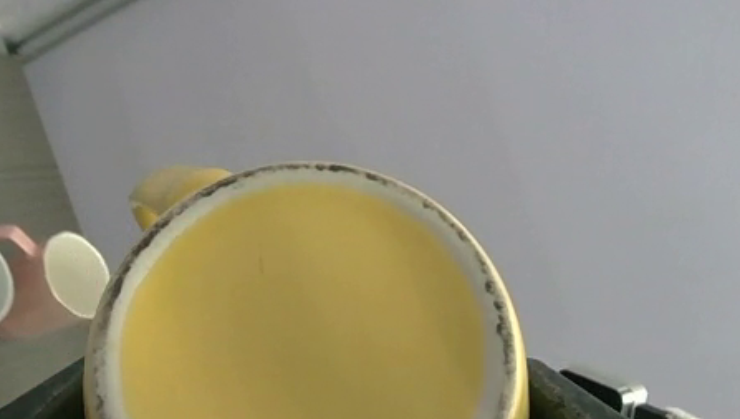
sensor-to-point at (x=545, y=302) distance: 29.1 inches
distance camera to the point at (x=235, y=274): 4.2 inches
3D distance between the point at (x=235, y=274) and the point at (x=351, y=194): 0.9 inches
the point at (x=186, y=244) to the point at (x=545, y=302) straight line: 26.4 inches
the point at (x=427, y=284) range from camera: 4.2 inches
